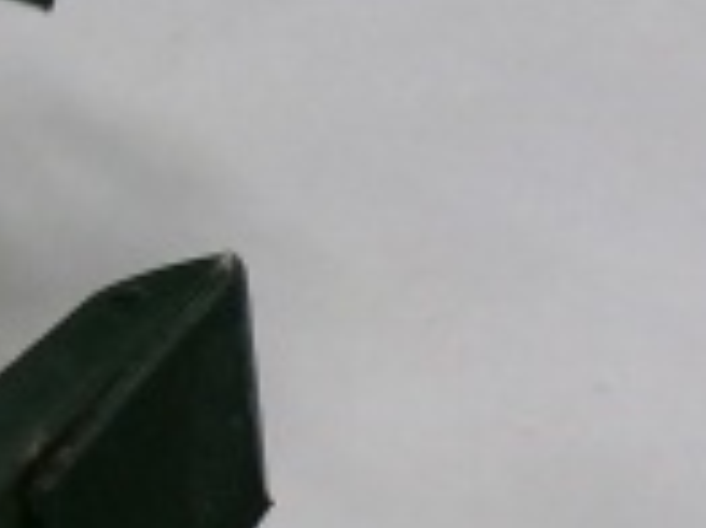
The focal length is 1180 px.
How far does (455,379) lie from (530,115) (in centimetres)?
12.6

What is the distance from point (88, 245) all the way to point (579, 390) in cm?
16.2

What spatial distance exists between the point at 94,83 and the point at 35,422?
15.54 inches

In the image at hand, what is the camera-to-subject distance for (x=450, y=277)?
333 mm

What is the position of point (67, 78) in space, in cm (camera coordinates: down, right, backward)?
(-6.8, -10.0, -46.2)

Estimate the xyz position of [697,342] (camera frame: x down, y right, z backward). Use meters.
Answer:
(0.020, 0.089, -0.293)

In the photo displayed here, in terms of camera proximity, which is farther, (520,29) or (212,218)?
(520,29)

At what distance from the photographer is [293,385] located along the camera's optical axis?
12.16 inches

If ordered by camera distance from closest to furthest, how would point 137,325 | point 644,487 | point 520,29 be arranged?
point 137,325, point 644,487, point 520,29

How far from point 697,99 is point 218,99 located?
168 mm

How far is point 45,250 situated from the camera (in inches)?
14.81

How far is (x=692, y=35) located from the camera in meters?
0.420

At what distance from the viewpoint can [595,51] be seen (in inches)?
16.56

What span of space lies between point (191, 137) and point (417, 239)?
0.104 m

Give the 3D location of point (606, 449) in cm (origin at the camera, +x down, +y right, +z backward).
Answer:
(4.4, 6.0, -27.1)

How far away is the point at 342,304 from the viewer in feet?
1.087

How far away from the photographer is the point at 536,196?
35.5 cm

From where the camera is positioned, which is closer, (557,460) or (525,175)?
(557,460)

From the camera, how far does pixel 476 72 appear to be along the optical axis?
16.51 inches

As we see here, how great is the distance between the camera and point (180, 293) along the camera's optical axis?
0.093 m

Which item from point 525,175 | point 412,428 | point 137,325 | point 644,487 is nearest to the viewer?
point 137,325

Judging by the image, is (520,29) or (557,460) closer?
(557,460)
